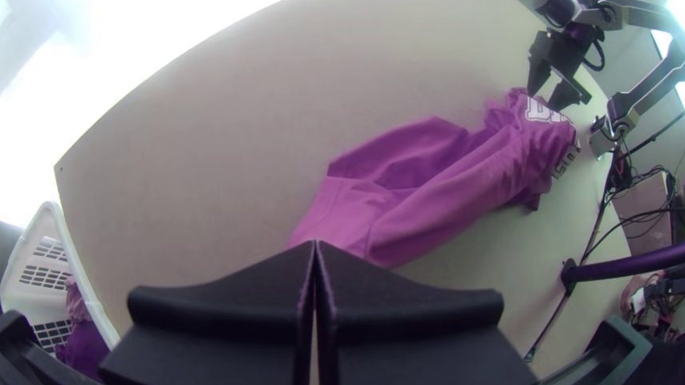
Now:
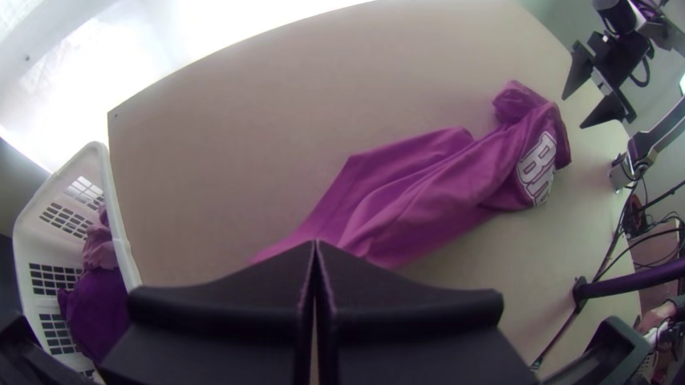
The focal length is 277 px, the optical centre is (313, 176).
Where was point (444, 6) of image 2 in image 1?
out of view
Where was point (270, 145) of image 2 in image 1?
[212, 182]
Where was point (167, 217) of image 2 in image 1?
[127, 274]
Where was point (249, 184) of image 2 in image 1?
[198, 230]
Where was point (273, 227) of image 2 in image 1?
[229, 273]
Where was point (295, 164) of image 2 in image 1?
[241, 200]
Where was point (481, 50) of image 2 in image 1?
[437, 26]
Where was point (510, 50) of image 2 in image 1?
[470, 21]
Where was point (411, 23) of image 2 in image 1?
[354, 8]
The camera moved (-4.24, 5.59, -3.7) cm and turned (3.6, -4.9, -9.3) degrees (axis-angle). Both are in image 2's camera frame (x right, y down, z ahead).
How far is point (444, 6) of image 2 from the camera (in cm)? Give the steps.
Same point in image 1: out of view, so can't triangulate
Depth by eye ≈ 55.0 cm
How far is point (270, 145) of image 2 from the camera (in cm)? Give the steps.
Same point in image 1: (212, 182)
Lens distortion: small
Corrected for the turn = (212, 182) rotated by (-3.6, 4.9, 9.3) degrees = (237, 185)
Shift in y = 185 − 145 = 40 px
Pixels from centre = 185 − 176 = 9 px
Depth = (focal length × move down − pixels from centre × move ahead) / shift = (277 × 5.59 − 9 × (-3.7)) / 40 = (1548.43 − (-33.3)) / 40 = 1581.73 / 40 = 39.5 cm
